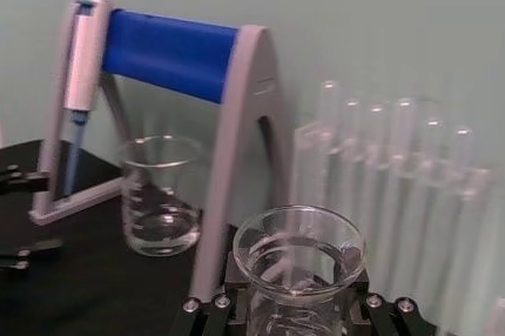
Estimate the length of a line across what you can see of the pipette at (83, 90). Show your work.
Real span: about 2.9 cm
Endpoints: (67, 88), (95, 93)
Span in pixels = sqrt((95 - 67)^2 + (93 - 88)^2) = 28 px
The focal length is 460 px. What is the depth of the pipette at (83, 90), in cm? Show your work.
Depth = focal length * real span / span in pixels = 460 * 2.9 / 28 = 47.6 cm
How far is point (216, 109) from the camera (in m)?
0.57
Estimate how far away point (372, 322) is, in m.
0.14
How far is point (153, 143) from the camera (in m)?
0.57
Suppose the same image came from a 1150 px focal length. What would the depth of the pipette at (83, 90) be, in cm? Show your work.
Depth = focal length * real span / span in pixels = 1150 * 2.9 / 28 = 119.1 cm
